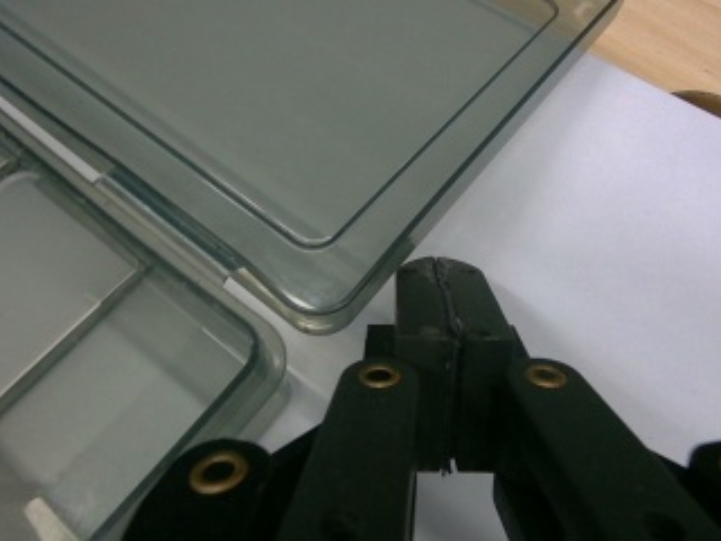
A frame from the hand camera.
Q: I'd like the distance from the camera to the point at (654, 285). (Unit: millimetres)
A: The camera is 114 mm from the point at (654, 285).
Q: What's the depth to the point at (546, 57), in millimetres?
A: Somewhere near 141 mm.
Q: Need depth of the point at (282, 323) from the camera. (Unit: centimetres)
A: 11.3 cm from the camera.
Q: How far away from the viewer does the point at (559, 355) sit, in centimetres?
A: It's about 10.9 cm away.
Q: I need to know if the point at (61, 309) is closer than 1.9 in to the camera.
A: no
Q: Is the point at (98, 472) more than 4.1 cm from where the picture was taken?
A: yes
